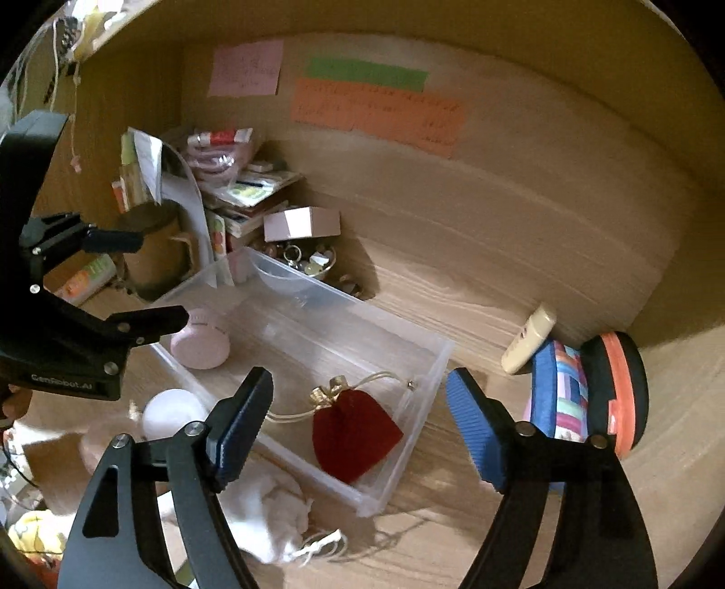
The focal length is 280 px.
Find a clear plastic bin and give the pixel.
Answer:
[426,390]

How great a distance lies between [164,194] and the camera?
29.6 cm

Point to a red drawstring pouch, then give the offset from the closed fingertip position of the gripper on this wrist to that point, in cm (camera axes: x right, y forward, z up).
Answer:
(354,434), offset (-0.5, 8.0, -7.1)

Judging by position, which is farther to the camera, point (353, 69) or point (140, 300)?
point (140, 300)

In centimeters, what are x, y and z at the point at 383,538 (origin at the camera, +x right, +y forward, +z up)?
(2.0, 16.8, -19.4)

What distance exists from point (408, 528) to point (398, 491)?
0.124 ft

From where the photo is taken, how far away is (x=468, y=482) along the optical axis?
0.21m

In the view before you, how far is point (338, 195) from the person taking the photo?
0.34 metres

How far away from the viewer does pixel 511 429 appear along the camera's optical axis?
0.229ft

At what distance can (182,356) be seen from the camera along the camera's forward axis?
0.729 feet

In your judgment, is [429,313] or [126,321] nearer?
[126,321]

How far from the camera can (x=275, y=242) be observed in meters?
0.33

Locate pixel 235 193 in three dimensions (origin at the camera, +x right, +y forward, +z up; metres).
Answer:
(-0.139, 0.280, 0.123)

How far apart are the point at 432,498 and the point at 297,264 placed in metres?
0.29

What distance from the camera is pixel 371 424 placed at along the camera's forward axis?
211 mm

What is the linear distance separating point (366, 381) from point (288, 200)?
0.27 m

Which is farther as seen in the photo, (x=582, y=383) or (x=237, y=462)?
(x=582, y=383)

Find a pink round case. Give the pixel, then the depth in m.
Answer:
[201,346], 0.226 m

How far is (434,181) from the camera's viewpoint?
0.28 m

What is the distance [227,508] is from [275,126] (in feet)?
1.34
